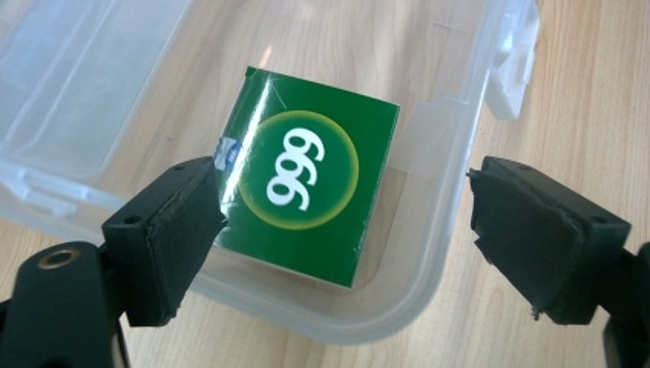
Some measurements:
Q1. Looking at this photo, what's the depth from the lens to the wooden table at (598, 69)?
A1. 24.1 cm

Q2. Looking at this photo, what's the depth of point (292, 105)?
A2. 15.5 cm

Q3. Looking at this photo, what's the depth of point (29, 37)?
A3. 26.5 cm

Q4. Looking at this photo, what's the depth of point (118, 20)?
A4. 26.5 cm

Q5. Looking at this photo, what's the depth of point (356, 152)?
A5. 14.9 cm

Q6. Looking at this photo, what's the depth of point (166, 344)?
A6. 20.4 cm

